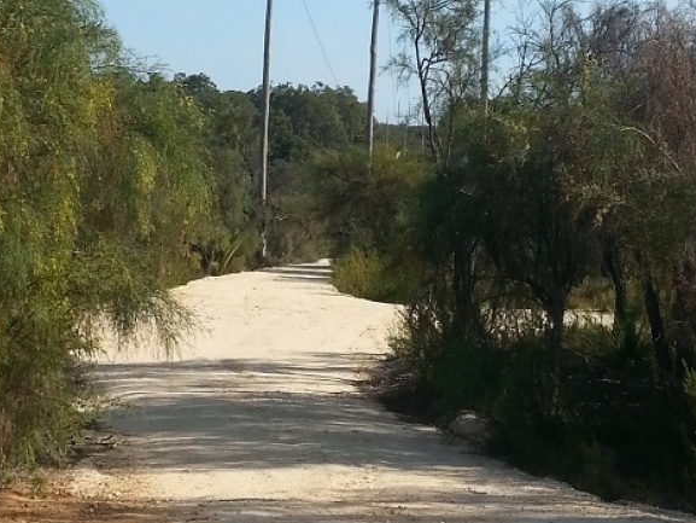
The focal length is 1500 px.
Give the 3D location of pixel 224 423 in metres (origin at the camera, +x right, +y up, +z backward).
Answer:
(-1.45, -1.91, -17.63)

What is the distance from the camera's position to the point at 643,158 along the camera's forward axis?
1465 centimetres

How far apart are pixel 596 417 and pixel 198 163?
503 cm

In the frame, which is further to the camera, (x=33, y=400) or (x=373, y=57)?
(x=373, y=57)

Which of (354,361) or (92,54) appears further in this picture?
(354,361)

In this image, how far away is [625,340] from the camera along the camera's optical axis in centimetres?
1634

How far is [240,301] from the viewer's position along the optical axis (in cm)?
3747

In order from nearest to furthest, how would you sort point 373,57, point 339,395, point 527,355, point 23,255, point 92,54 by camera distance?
point 23,255
point 92,54
point 527,355
point 339,395
point 373,57

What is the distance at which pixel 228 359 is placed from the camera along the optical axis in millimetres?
26907

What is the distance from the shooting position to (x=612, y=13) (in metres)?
21.0

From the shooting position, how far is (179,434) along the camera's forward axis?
16715 millimetres

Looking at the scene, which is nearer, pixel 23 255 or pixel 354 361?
pixel 23 255

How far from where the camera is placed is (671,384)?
1510cm

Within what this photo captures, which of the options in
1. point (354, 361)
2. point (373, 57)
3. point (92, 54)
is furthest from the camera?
point (373, 57)

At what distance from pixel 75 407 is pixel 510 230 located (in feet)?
21.5

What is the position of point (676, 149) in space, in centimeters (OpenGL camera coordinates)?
(323, 110, -1491)

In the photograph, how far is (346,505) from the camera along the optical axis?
38.9 feet

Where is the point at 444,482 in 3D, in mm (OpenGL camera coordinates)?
(881, -2015, -13645)

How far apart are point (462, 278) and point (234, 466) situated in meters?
4.88

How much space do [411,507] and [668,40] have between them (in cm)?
686

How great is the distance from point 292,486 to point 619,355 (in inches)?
192

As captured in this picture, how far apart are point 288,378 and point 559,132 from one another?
9451 mm

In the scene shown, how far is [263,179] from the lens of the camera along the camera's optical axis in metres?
51.2
